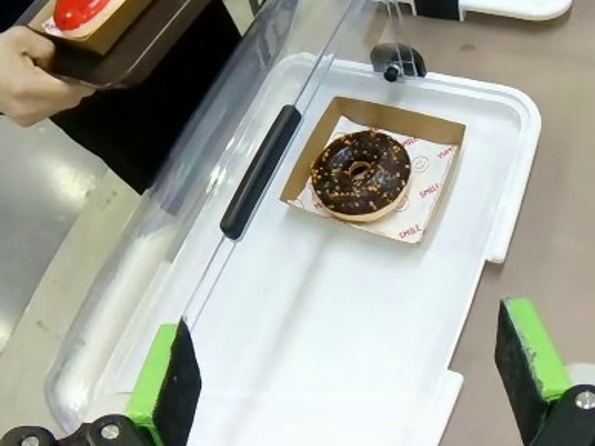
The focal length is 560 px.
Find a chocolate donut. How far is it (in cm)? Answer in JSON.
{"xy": [360, 176], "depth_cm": 51.3}
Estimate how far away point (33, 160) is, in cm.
201.6
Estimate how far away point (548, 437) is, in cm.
8.1
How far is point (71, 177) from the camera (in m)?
1.92
